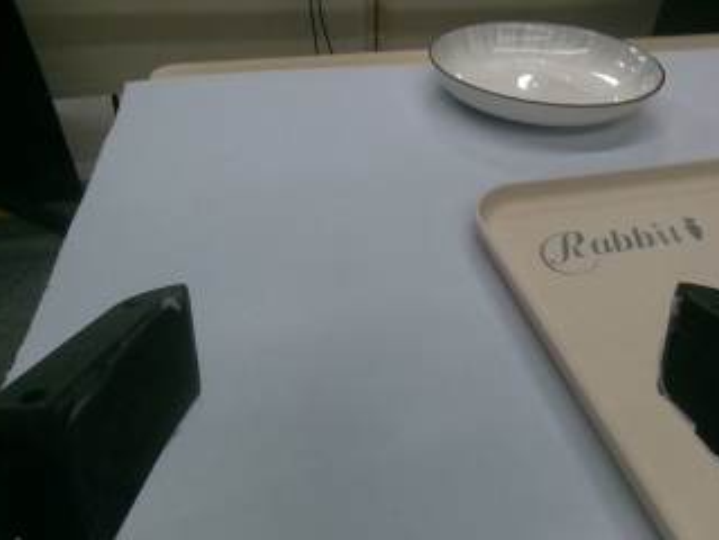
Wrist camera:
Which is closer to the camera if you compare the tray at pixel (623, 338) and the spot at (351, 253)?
Closer: the tray at pixel (623, 338)
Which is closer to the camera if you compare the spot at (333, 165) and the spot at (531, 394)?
Closer: the spot at (531, 394)
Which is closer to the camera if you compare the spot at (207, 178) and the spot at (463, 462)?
Closer: the spot at (463, 462)
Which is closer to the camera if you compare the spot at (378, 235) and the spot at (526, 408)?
Closer: the spot at (526, 408)
